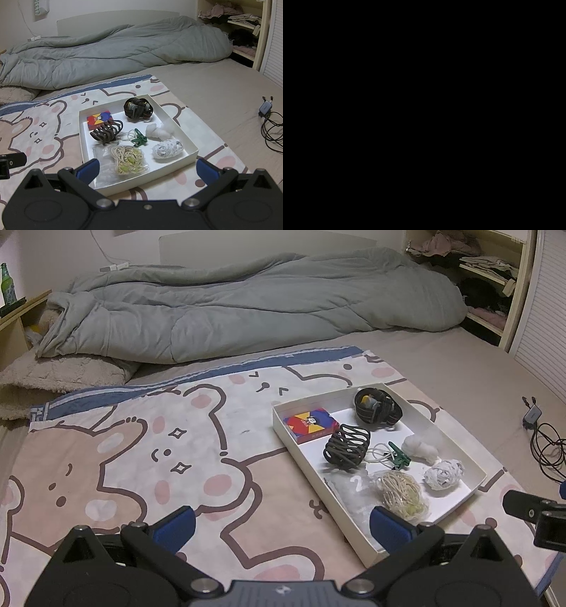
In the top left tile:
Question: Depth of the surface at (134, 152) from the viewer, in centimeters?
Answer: about 36.7 centimeters

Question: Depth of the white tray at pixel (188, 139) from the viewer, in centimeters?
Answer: about 38.0 centimeters

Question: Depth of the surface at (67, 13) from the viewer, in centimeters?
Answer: about 95.2 centimeters

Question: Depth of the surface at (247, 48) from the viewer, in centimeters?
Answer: about 99.4 centimeters

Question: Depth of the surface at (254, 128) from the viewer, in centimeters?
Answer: about 47.0 centimeters

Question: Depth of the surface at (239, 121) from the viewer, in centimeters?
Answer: about 50.6 centimeters

